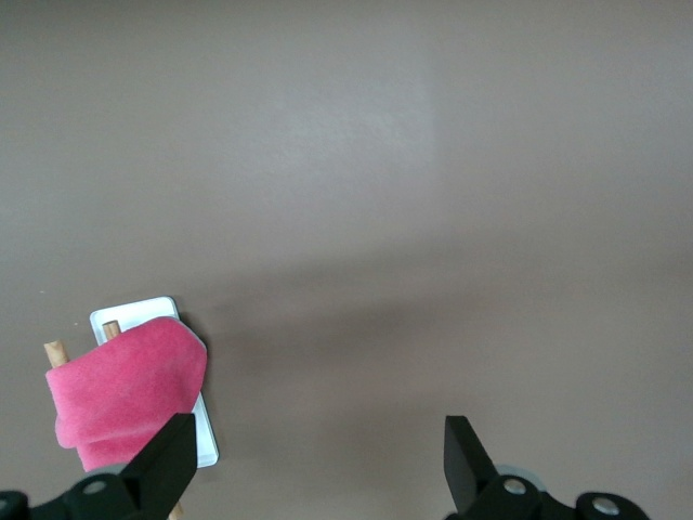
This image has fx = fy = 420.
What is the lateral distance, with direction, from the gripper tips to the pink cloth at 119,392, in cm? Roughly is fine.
23 cm to the left.
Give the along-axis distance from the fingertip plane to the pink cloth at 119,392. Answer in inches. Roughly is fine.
10 in.
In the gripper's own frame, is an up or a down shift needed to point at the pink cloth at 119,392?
Down.
